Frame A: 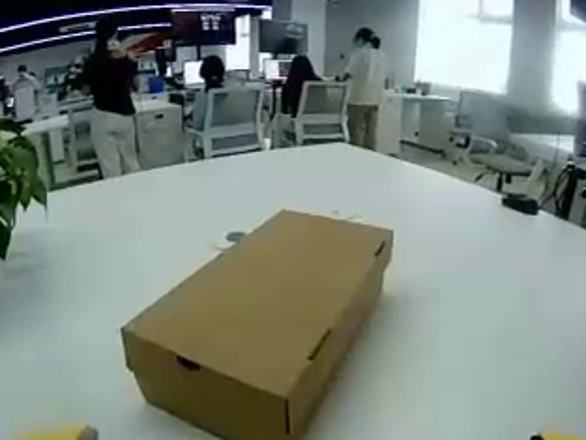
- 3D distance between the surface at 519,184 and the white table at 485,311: 278.6 centimetres
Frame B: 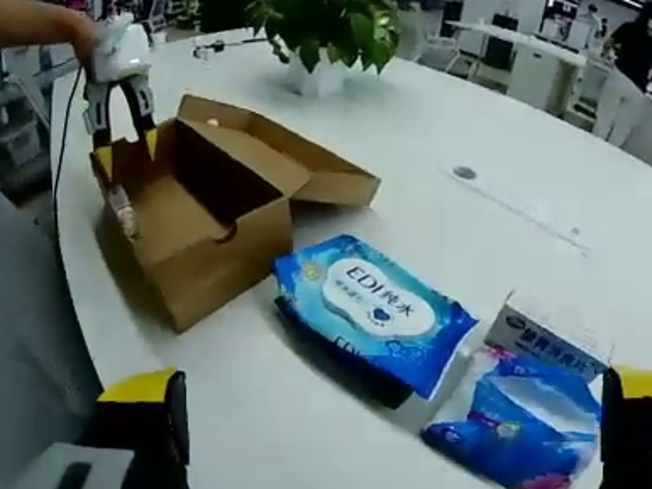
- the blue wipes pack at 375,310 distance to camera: 30.2 centimetres
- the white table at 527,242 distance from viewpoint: 43.5 centimetres
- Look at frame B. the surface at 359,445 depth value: 25.5 centimetres
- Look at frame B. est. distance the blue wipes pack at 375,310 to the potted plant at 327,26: 63.5 centimetres
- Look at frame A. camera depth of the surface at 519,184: 275.3 centimetres
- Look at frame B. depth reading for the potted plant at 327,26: 66.2 centimetres
